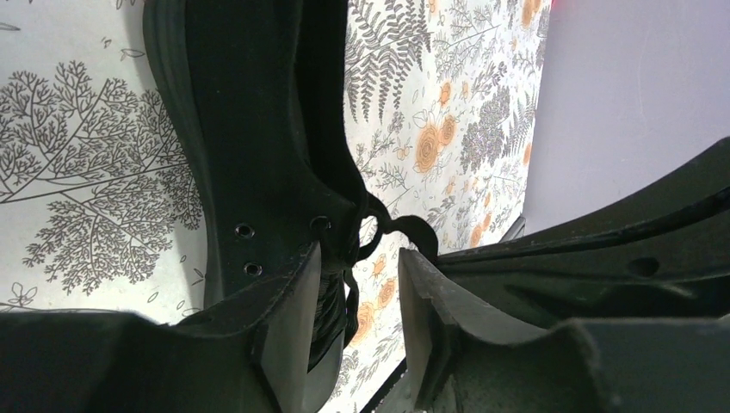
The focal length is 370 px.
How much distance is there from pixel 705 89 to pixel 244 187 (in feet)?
2.130

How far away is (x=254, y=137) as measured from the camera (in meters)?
0.138

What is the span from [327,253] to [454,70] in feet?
0.868

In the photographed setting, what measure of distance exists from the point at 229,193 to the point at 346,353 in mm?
221

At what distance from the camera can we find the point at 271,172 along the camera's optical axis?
0.145 meters

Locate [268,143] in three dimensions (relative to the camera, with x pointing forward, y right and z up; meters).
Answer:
(0.139, -0.037, 0.025)

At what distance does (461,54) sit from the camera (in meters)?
0.361

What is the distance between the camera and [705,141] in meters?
0.528

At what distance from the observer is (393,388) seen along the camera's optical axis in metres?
0.418

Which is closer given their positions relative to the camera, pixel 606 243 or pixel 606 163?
pixel 606 243

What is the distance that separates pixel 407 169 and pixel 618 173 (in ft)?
1.558

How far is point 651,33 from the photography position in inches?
20.37

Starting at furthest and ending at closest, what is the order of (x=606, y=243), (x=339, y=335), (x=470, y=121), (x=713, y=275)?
(x=470, y=121)
(x=339, y=335)
(x=606, y=243)
(x=713, y=275)

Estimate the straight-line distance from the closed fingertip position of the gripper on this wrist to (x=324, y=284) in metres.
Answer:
0.042

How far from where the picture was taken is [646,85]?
0.543 metres

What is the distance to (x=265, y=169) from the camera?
0.144 m

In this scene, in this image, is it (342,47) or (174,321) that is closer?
(342,47)

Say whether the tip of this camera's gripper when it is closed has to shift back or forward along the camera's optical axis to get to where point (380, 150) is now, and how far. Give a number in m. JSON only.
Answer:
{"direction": "forward", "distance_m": 0.141}

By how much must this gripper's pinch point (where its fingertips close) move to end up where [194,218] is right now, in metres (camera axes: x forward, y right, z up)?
(0.030, -0.082, 0.015)

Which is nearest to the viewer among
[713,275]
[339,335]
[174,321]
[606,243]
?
[713,275]

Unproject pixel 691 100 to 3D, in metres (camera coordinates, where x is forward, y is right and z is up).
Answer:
(0.519, 0.460, 0.156)

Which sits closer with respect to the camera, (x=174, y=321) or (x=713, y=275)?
(x=713, y=275)

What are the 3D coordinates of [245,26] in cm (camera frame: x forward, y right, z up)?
(12.2, -4.0, 6.1)

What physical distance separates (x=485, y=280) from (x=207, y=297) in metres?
0.139

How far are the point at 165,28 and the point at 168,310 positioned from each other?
0.414 feet

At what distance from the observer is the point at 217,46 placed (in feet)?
0.411

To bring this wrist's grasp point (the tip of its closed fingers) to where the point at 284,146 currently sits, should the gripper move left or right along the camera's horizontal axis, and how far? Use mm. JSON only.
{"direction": "left", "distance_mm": 29}
